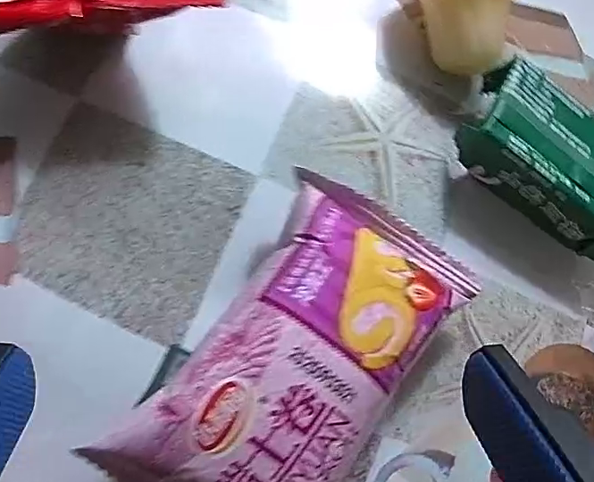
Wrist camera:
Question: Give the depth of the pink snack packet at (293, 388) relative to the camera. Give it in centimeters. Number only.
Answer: 12

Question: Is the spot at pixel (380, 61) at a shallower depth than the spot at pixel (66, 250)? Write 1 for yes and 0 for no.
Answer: 0

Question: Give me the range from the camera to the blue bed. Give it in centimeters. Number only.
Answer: not in the image

